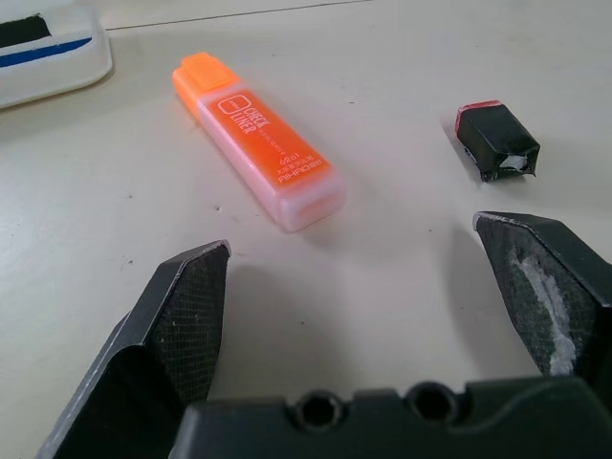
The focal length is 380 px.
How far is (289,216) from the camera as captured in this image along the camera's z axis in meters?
0.112

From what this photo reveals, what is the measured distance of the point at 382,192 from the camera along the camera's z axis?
0.126 m

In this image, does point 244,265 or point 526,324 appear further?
point 244,265

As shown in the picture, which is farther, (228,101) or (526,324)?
(228,101)

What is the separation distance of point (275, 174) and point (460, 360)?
0.071 m

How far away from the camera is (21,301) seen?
0.106 m

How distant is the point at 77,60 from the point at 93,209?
0.094 m

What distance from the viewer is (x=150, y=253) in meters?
0.116

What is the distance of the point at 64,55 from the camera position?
175 mm

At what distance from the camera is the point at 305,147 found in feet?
0.397

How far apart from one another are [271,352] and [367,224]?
0.049 m

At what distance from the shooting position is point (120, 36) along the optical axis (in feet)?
0.709

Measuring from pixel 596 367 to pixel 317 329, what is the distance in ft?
0.186

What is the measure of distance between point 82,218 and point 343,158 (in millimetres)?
93

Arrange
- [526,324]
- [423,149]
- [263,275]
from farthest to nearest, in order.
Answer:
[423,149], [263,275], [526,324]

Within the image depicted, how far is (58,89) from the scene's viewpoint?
17.7 cm

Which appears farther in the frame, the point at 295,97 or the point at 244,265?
the point at 295,97

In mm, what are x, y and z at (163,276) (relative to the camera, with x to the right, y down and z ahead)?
(-27, 9, 73)

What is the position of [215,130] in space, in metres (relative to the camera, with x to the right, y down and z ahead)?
(-0.032, -0.036, 0.138)

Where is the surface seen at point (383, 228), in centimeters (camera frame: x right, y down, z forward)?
(2.5, 0.0, 11.7)

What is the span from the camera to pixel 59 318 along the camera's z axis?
0.103 m

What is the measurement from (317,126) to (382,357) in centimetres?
9.4

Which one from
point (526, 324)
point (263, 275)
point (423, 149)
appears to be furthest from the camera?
point (423, 149)
